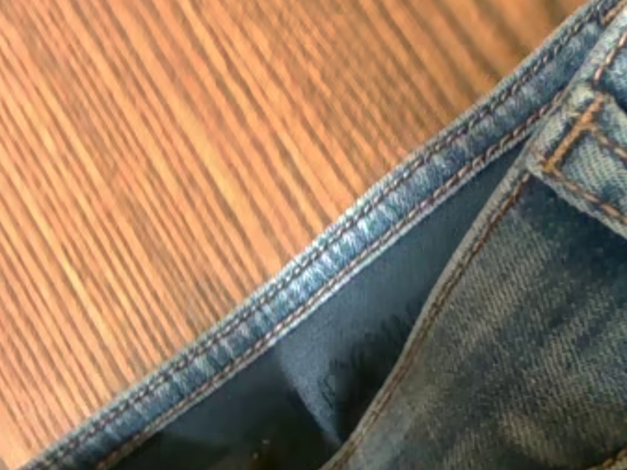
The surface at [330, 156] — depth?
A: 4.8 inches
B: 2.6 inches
A

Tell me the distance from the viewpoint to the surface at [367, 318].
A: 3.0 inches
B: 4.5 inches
B

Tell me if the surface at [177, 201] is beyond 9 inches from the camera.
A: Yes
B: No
B

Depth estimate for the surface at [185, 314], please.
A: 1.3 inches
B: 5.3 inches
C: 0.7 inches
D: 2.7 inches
B

